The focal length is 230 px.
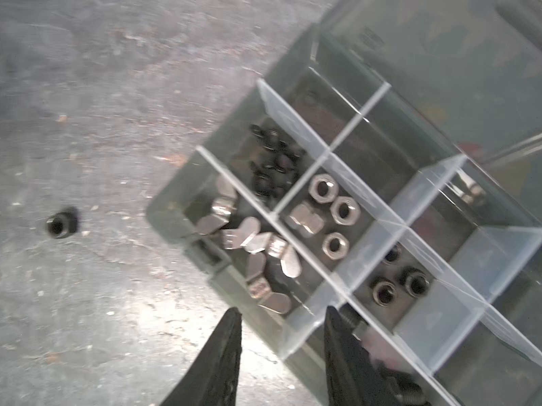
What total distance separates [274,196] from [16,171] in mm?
262

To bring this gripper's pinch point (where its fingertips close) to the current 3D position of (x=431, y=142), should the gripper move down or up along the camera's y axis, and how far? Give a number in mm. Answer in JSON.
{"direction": "up", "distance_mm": 92}

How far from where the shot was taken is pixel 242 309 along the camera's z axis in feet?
0.578

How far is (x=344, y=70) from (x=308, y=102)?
42 mm

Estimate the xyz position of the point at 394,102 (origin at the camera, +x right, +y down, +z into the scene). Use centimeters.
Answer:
(9.6, -7.3, 17.0)

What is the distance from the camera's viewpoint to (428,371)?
150 mm

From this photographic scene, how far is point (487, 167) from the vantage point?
0.673 feet

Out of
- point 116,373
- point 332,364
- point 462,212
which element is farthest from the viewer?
point 116,373

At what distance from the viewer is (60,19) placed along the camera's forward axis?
247 mm

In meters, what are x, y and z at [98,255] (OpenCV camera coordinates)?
(-0.167, 0.048, 0.231)

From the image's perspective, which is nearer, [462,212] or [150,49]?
[462,212]

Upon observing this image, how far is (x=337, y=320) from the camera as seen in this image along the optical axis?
0.273ft

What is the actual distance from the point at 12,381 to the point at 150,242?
17.5cm

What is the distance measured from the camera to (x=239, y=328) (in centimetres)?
9.5

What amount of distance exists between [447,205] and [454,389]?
0.153 m

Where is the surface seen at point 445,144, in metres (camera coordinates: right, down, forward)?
(0.132, -0.041, 0.164)

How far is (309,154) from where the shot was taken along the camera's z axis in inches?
8.40

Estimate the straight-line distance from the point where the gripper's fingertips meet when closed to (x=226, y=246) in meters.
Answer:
0.116

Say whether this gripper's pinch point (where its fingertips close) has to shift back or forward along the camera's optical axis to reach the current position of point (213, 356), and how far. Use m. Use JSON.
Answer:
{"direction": "back", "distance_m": 0.026}

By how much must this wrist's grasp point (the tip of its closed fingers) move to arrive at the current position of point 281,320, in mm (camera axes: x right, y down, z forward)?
(4, 51, 112)

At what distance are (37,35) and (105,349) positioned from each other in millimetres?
308

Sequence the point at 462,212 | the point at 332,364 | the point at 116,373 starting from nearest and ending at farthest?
1. the point at 332,364
2. the point at 462,212
3. the point at 116,373

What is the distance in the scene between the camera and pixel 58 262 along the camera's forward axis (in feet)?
0.769

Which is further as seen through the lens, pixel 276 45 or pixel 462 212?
pixel 276 45

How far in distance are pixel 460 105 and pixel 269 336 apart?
0.860 ft

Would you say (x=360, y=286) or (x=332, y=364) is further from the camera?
(x=360, y=286)

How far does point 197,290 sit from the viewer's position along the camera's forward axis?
22.2 centimetres
